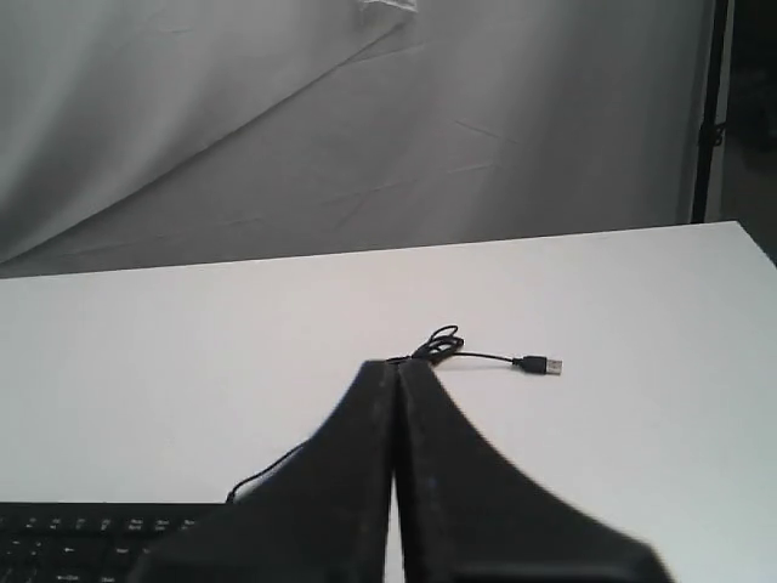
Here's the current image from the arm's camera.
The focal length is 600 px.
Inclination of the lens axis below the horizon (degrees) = 33°
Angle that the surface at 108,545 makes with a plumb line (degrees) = 88°
